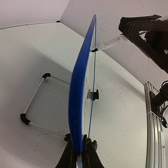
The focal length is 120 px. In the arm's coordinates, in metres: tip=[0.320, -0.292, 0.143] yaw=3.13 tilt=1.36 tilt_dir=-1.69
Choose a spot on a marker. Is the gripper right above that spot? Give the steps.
Marker: at (110, 43)
Going straight down, the gripper lands at: (44, 164)
Error right in the picture ≈ 0.006 m
Error up in the picture ≈ 0.090 m
Picture right, in the arm's axes = (cos(yaw), sin(yaw)) = (cos(3.13), sin(3.13)) = (-1.000, 0.012)
Picture up, in the arm's axes = (-sin(yaw), cos(yaw)) = (-0.012, -1.000)
Move = error right × picture right + error up × picture up = 0.006 × (-1.000, 0.012) + 0.090 × (-0.012, -1.000) = (-0.007, -0.090) m
Goal = tip + move = (0.320, -0.292) + (-0.007, -0.090) = (0.313, -0.382) m
Length of the move = √((-0.007)² + (-0.090)²) = 0.090 m
Lined up (within 0.02 m)? 0.090 ≥ 0.02, so no
